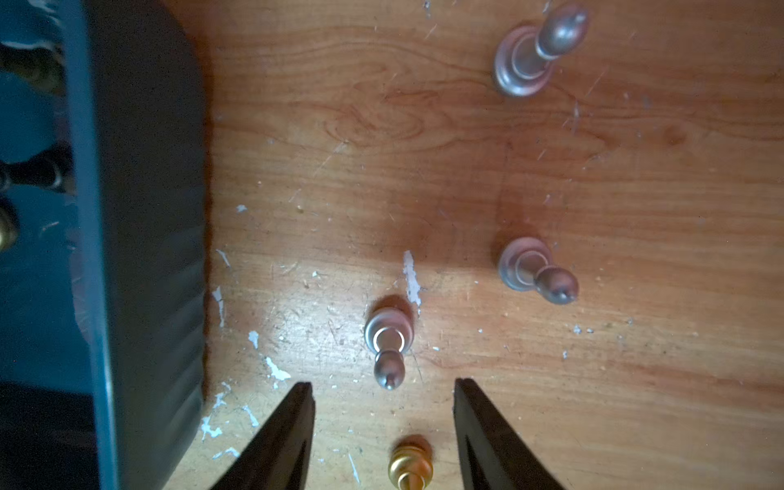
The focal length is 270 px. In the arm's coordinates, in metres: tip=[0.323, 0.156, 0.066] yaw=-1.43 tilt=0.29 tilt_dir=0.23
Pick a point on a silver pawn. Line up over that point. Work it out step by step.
Silver pawn: at (387, 339)
Spot straight below the gripper: (386, 363)
Error right in the image ≈ 0.000 m
Error up in the image ≈ -0.001 m
Image right, in the arm's axes = (cos(yaw), sin(yaw)) = (cos(-1.43), sin(-1.43)) = (0.140, -0.990)
Image up, in the arm's axes = (-sin(yaw), cos(yaw)) = (0.990, 0.140)
Move = error right × image right + error up × image up = 0.000 × (0.140, -0.990) + (-0.001) × (0.990, 0.140) = (-0.001, 0.000) m
Goal = tip + move = (0.323, 0.156) + (-0.001, 0.000) = (0.322, 0.156) m
Distance to move = √((-0.001)² + 0.000²) = 0.001 m
Lined up before the move (within 0.02 m)? 0.001 < 0.02, so yes
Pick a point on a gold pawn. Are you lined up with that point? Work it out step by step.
Gold pawn: at (409, 467)
Spot straight below the gripper: (386, 363)
Error right in the image ≈ 0.013 m
Error up in the image ≈ -0.080 m
Image right, in the arm's axes = (cos(yaw), sin(yaw)) = (cos(-1.43), sin(-1.43)) = (0.140, -0.990)
Image up, in the arm's axes = (-sin(yaw), cos(yaw)) = (0.990, 0.140)
Move = error right × image right + error up × image up = 0.013 × (0.140, -0.990) + (-0.080) × (0.990, 0.140) = (-0.077, -0.024) m
Goal = tip + move = (0.323, 0.156) + (-0.077, -0.024) = (0.246, 0.132) m
Distance to move = √((-0.077)² + (-0.024)²) = 0.081 m
Lined up (within 0.02 m)? 0.081 ≥ 0.02, so no
